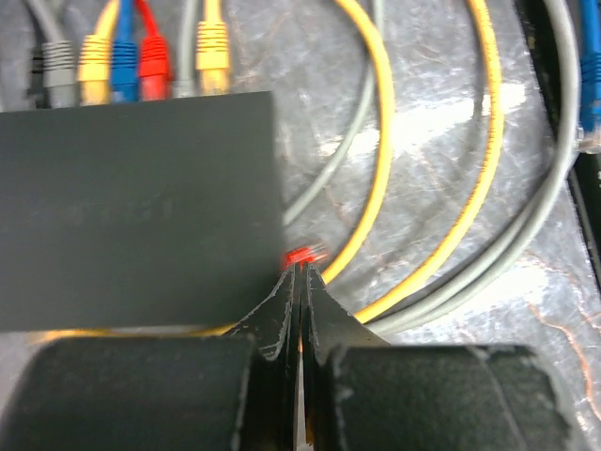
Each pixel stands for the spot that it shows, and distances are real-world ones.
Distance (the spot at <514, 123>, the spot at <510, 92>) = 1.6 cm
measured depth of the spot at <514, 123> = 18.3 cm
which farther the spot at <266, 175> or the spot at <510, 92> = The spot at <510, 92>
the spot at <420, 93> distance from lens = 18.6 cm
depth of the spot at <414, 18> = 18.5 cm
